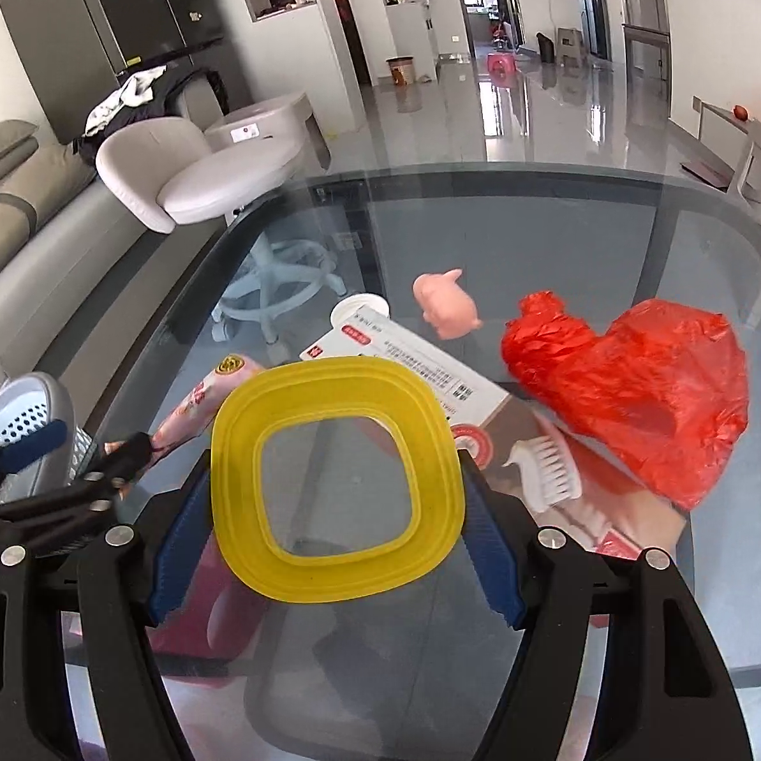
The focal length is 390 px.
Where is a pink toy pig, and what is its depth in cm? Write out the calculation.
Position in the image: (448, 307)
Endpoints: (434, 273), (459, 337)
Span in the image = sqrt((459 - 434)^2 + (337 - 273)^2) = 69 px
Real span ≈ 4.3 cm
Depth = focal length * real span / span in the image = 390 * 4.3 / 69 = 24.3 cm
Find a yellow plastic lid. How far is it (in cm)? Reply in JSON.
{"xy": [331, 388], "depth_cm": 12.2}
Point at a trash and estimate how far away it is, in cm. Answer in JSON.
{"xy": [657, 388], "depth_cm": 10.9}
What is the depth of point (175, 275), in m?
0.994
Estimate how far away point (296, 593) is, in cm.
9.7
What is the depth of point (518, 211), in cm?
35.8
